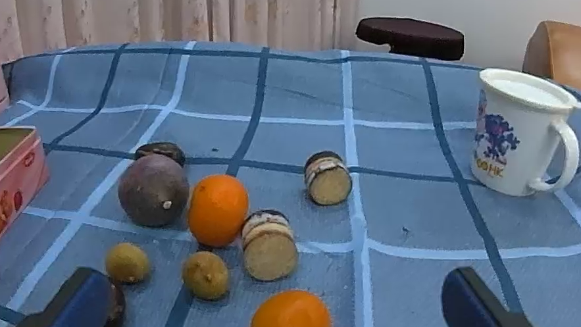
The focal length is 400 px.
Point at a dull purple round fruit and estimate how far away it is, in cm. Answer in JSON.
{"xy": [154, 191], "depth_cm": 26.2}
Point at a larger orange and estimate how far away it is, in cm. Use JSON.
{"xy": [218, 208], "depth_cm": 25.0}
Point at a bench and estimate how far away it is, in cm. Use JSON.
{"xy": [410, 35], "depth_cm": 196.2}
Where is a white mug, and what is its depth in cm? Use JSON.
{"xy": [522, 135], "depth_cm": 29.3}
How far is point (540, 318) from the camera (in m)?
0.196
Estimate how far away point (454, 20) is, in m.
2.292
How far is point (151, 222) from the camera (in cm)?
27.3
